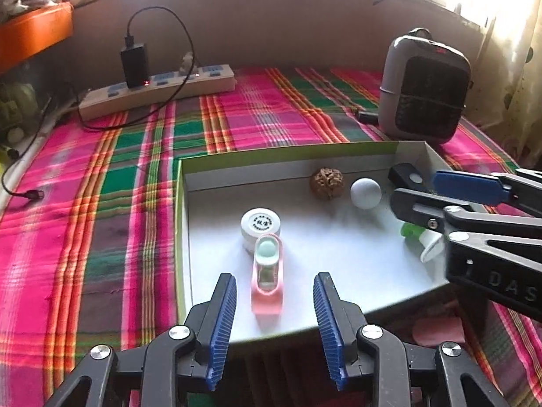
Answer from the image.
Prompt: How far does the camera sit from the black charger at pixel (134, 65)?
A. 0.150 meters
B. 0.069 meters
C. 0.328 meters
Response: C

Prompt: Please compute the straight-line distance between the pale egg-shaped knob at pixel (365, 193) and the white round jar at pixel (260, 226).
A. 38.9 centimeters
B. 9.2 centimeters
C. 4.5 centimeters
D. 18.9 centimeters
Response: B

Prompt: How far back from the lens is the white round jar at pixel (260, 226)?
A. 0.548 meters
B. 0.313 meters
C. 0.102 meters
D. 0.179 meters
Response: D

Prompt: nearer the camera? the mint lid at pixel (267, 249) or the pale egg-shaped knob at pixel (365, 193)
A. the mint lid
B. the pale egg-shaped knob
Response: A

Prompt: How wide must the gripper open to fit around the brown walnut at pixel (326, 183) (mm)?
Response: 28 millimeters.

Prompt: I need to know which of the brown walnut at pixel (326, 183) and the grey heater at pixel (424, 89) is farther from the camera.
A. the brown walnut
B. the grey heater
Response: B

